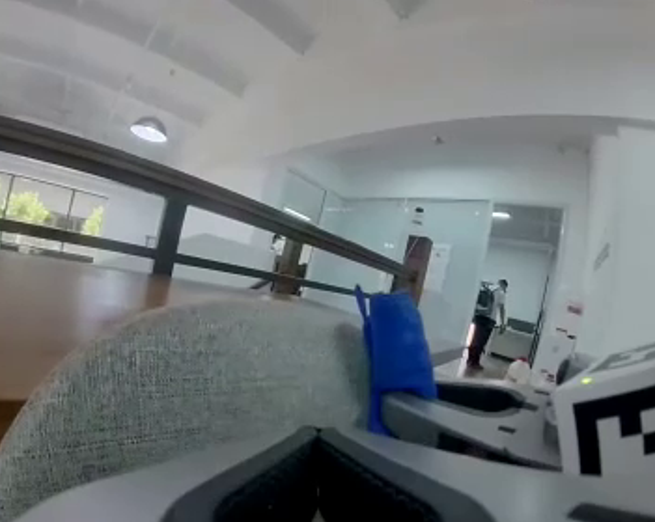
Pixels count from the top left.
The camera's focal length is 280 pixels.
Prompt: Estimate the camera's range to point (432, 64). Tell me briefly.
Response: From where the picture was taken, point (432, 64) is about 2102 mm away.

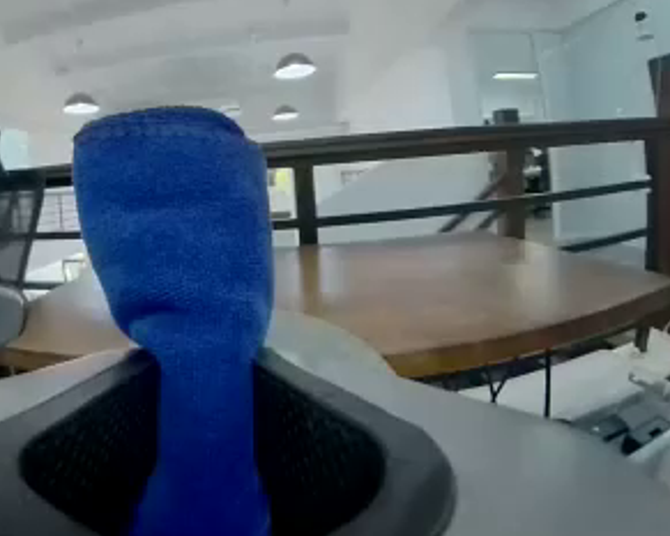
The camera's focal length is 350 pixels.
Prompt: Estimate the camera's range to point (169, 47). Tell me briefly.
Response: From where the picture was taken, point (169, 47) is about 4198 mm away.

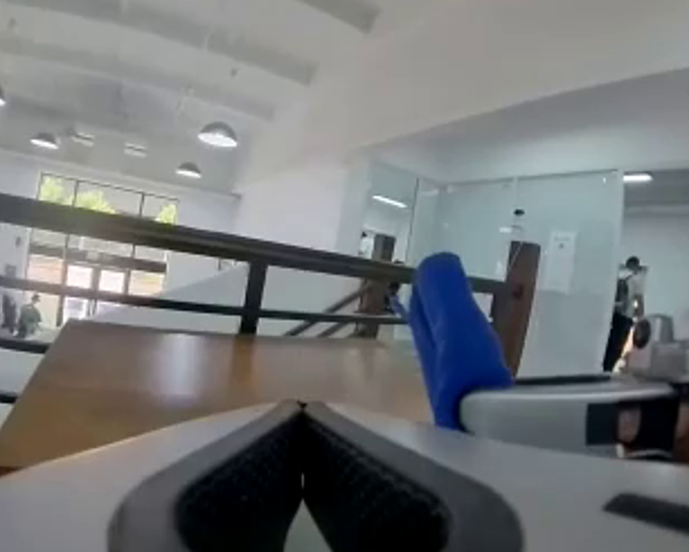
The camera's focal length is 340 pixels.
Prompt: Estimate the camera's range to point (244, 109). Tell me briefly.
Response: From where the picture was taken, point (244, 109) is about 4959 mm away.

